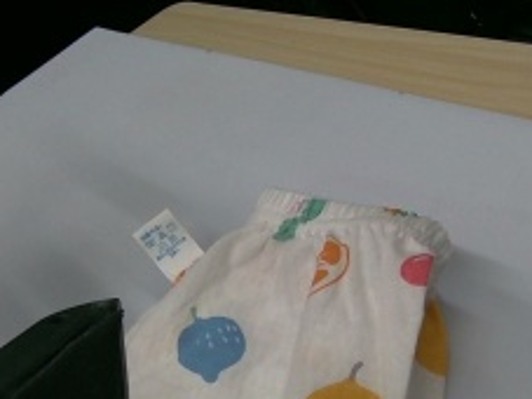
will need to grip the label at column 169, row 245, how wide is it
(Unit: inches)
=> 0.8 inches
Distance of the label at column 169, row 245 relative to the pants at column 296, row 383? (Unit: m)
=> 0.110 metres
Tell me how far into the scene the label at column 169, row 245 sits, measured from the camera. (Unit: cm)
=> 24.6 centimetres
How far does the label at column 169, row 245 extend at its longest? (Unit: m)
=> 0.031 metres
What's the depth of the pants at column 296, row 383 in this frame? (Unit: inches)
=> 6.8 inches
